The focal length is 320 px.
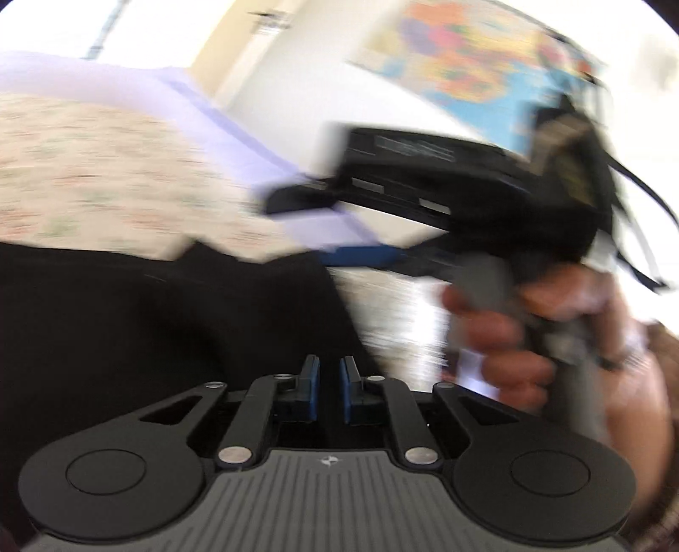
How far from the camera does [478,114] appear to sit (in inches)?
39.48

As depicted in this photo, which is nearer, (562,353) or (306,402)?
(306,402)

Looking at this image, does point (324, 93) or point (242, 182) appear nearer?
point (242, 182)

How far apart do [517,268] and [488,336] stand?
37mm

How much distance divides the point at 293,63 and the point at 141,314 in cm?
162.4

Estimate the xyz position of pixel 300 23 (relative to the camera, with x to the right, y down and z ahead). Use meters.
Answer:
(-0.158, -1.437, 1.217)

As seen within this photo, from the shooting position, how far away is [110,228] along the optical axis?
0.635 ft

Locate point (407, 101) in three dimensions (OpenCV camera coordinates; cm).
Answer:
(32.6, -80.0, 111.6)

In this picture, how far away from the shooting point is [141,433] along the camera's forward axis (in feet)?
0.204

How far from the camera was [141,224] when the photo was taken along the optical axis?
0.222 m

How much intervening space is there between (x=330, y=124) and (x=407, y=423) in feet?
4.702

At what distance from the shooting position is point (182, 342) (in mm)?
158

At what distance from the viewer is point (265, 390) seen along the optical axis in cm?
9.1

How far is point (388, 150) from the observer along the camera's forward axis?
0.116 m

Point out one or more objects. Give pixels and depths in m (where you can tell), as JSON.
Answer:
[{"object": "colourful map", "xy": [475, 64], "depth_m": 0.957}, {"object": "pants", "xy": [170, 323]}]

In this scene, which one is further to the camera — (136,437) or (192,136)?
(192,136)

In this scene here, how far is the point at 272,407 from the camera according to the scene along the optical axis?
0.082m

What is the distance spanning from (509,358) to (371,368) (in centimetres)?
8.8
